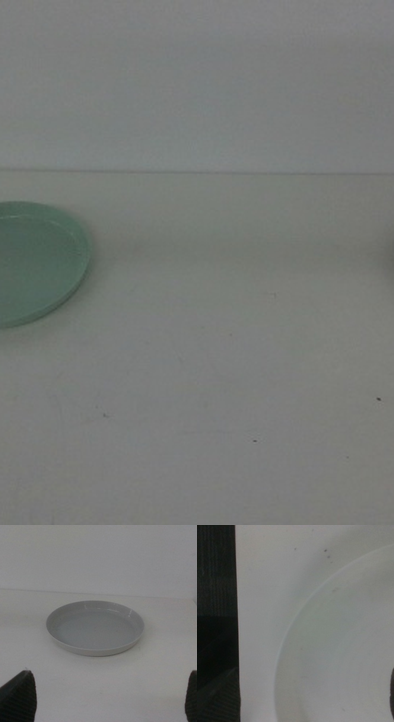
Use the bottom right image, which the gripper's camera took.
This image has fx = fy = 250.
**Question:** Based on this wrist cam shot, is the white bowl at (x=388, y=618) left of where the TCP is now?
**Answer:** no

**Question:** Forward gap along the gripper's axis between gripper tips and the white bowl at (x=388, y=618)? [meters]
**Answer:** 0.051 meters

